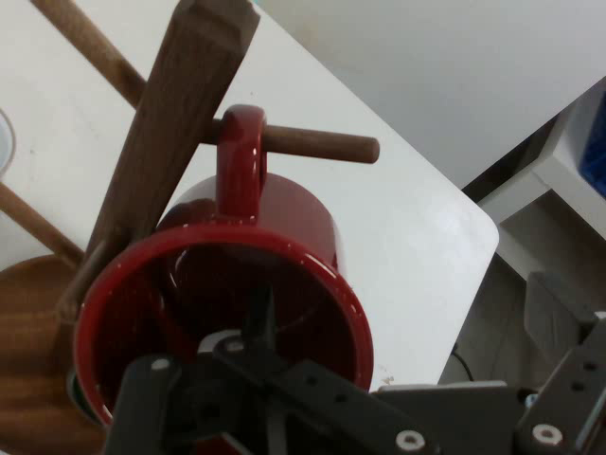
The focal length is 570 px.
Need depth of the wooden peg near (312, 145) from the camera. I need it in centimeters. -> 20.4
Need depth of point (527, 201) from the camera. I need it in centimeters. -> 113.8
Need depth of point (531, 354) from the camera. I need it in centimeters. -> 145.1
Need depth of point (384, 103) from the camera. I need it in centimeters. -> 108.0
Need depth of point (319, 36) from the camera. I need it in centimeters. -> 101.1
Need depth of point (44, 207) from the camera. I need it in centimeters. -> 45.0
